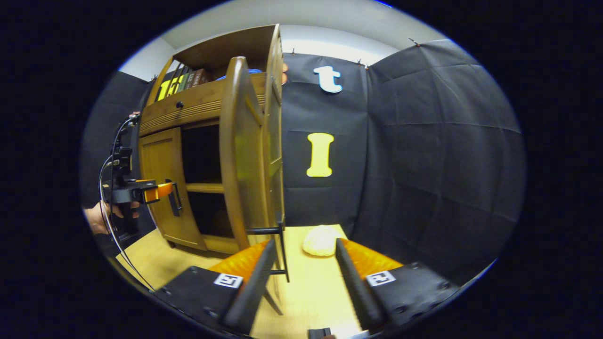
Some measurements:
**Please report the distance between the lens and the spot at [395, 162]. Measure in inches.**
29.5

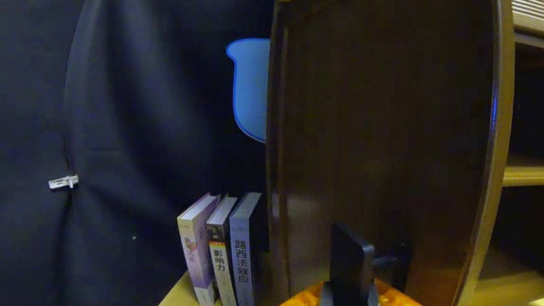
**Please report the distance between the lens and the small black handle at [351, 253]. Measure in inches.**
4.5

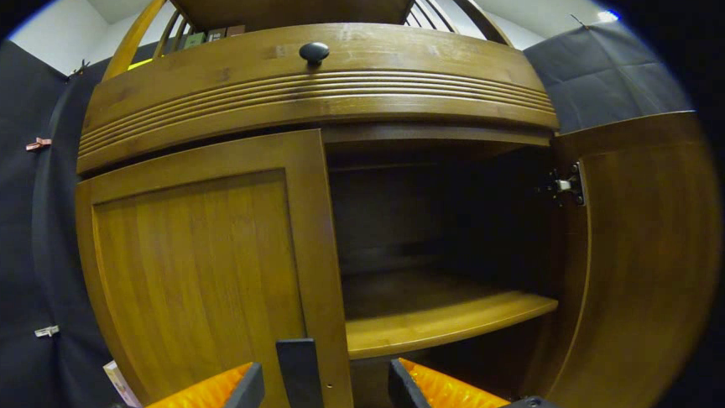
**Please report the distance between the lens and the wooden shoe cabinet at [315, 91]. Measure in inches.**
8.8

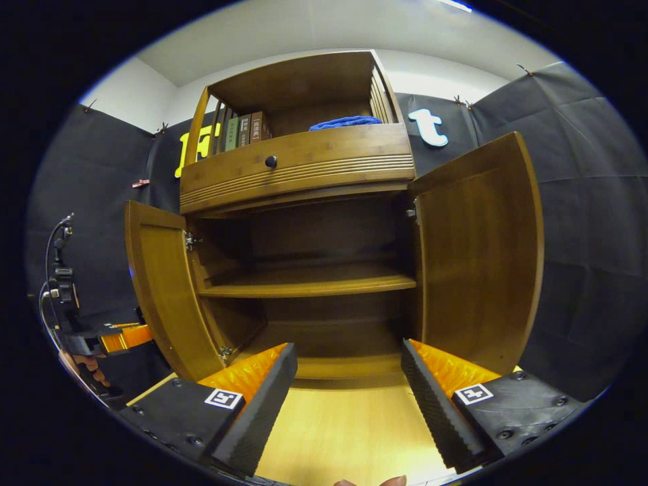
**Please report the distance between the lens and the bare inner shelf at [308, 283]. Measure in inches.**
19.9

